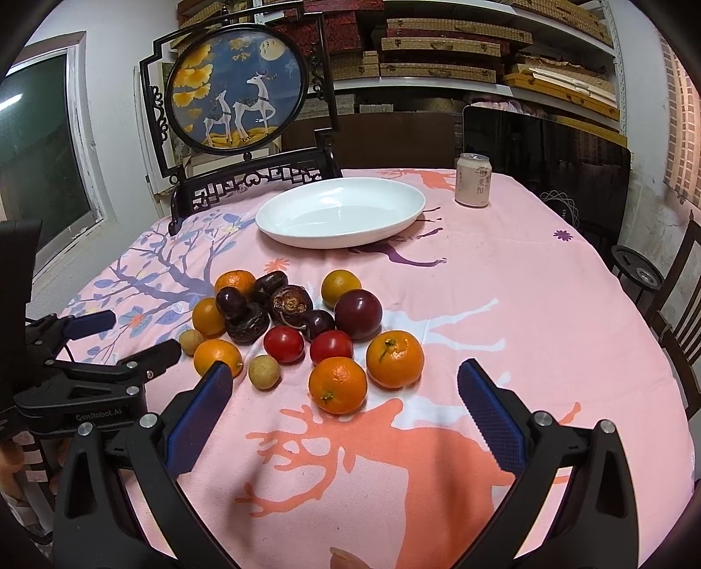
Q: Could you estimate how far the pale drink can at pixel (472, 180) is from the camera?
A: Roughly 402 mm from the viewpoint.
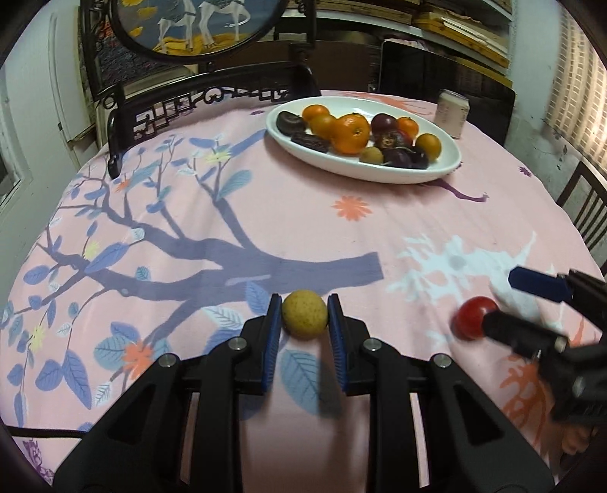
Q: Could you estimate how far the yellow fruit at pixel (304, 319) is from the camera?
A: Roughly 112 mm from the viewpoint.
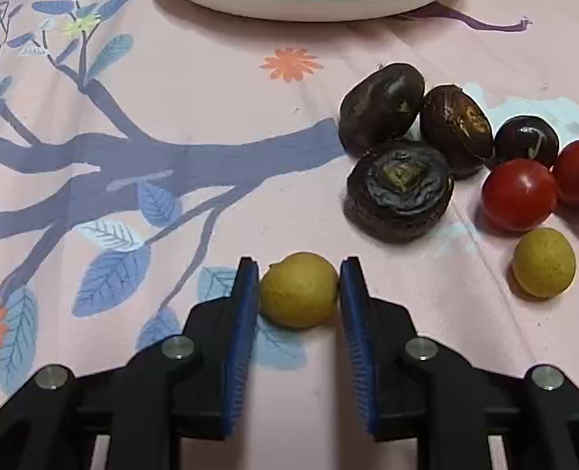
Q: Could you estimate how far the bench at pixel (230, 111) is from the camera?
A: Roughly 198 mm from the viewpoint.
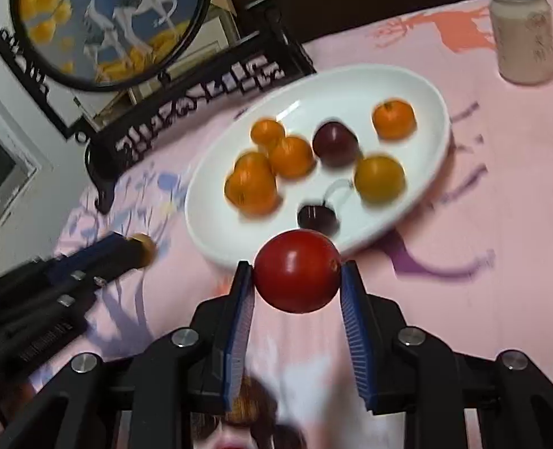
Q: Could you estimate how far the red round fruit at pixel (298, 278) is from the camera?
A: Roughly 118 mm from the viewpoint.
